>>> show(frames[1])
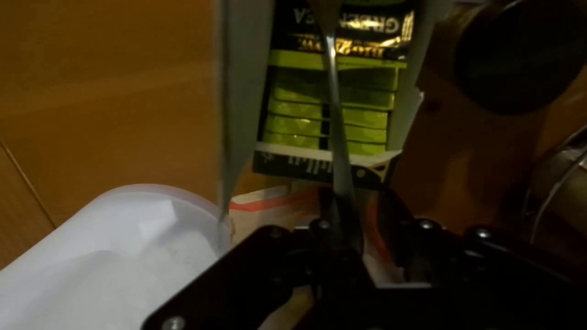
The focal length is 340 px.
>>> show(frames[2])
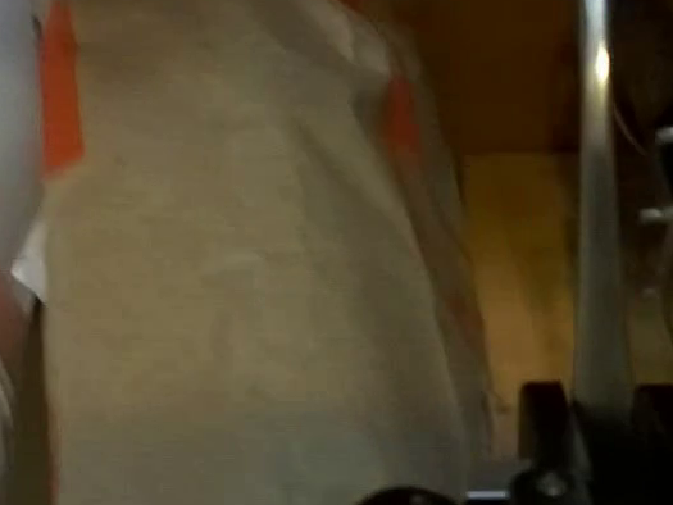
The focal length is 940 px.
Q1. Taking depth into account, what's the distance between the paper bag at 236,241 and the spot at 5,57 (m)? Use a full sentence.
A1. The straight-line distance between the paper bag at 236,241 and the spot at 5,57 is 0.150 meters.

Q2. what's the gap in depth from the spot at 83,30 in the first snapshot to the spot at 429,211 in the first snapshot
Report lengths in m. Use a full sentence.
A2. Relative to the spot at 83,30 in the first snapshot, the spot at 429,211 in the first snapshot is further back by 0.056 meters.

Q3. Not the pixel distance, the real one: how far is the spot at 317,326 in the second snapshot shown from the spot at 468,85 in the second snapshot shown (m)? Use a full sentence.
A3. In the real scene, the spot at 317,326 in the second snapshot shown and the spot at 468,85 in the second snapshot shown are separated by 0.247 meters, point to point.

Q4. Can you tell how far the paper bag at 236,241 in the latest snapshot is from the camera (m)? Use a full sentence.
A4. The estimated depth of the paper bag at 236,241 in the latest snapshot from the camera is 0.195 meters.

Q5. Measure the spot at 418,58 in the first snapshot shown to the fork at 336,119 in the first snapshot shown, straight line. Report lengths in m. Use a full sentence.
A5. Going straight from the spot at 418,58 in the first snapshot shown to the fork at 336,119 in the first snapshot shown covers 0.048 meters.

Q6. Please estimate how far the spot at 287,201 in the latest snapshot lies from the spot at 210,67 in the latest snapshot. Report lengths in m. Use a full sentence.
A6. The 3D distance between the spot at 287,201 in the latest snapshot and the spot at 210,67 in the latest snapshot comes to 0.050 meters.

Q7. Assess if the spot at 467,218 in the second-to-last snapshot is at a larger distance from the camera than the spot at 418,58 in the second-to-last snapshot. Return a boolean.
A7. True

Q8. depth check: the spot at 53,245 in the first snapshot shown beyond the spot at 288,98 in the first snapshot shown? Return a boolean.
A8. True

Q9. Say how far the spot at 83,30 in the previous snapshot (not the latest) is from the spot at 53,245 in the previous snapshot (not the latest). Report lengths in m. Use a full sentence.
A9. The vector from the spot at 83,30 in the previous snapshot (not the latest) to the spot at 53,245 in the previous snapshot (not the latest) has a length of 0.132 meters.

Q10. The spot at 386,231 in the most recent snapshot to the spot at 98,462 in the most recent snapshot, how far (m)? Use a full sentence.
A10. The real-world distance between the spot at 386,231 in the most recent snapshot and the spot at 98,462 in the most recent snapshot is approximately 0.081 meters.

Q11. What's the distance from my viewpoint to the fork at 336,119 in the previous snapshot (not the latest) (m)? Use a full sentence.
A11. The fork at 336,119 in the previous snapshot (not the latest) has a depth from the camera of 0.162 meters.

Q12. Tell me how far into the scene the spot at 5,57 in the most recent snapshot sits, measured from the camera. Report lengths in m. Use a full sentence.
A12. The spot at 5,57 in the most recent snapshot appears at a camera distance of 0.308 meters.

